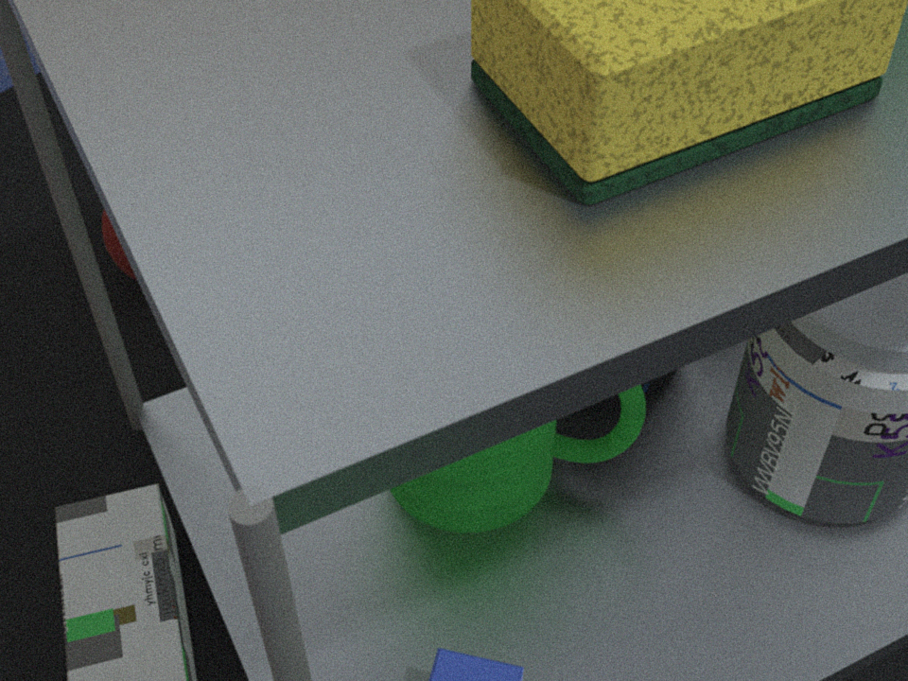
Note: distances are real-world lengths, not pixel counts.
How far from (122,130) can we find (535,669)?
0.289 m

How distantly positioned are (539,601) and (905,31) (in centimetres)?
28.0

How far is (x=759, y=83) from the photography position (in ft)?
0.897

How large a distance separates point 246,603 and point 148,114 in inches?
10.49

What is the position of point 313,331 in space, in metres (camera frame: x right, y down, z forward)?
(-0.029, -0.002, 0.251)

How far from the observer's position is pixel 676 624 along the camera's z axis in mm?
498

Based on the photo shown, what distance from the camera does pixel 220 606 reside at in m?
0.505

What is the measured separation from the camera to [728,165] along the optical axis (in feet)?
0.932

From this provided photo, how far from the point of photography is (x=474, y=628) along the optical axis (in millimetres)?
498

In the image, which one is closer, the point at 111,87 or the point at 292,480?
the point at 292,480

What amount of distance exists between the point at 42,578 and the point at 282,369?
33.6 centimetres

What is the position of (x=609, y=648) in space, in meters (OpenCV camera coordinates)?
(0.063, 0.126, 0.491)

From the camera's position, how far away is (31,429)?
0.584 meters

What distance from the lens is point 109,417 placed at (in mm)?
589

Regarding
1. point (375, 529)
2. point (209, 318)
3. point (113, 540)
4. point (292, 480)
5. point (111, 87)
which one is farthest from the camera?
point (375, 529)

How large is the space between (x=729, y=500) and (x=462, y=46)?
29.3 cm

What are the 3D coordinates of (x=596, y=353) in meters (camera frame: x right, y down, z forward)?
(0.029, 0.003, 0.246)

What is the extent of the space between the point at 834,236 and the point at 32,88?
0.296 meters

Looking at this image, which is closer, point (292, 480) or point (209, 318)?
point (292, 480)

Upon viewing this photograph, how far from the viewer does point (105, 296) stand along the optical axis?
0.517 m

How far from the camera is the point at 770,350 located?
0.483m

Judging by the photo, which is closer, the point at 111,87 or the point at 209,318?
the point at 209,318

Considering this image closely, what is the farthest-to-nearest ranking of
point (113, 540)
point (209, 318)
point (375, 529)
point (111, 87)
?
point (375, 529)
point (113, 540)
point (111, 87)
point (209, 318)
